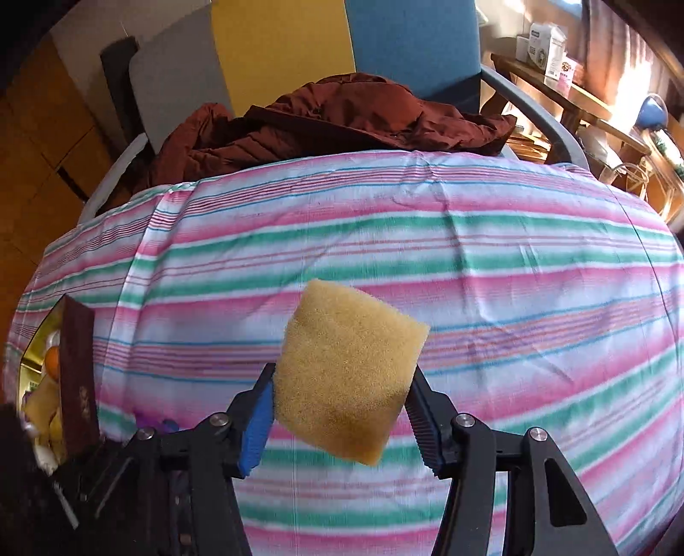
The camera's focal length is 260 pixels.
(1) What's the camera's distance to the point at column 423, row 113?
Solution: Approx. 13.3in.
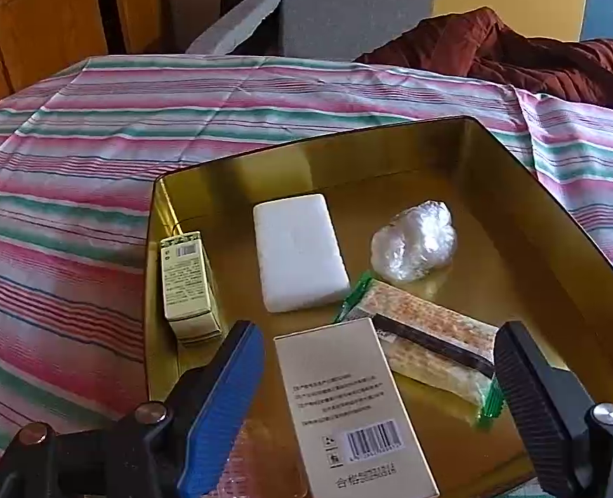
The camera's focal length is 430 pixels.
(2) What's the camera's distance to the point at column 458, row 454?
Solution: Approx. 8.4in.
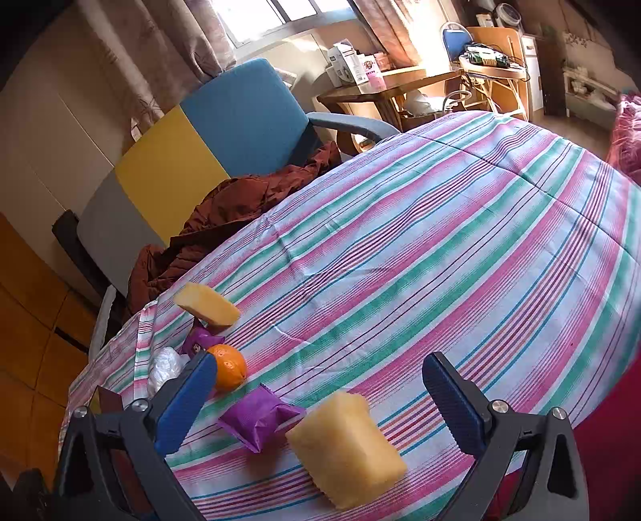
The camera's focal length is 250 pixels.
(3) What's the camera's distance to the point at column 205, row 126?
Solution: Approx. 27.9in.
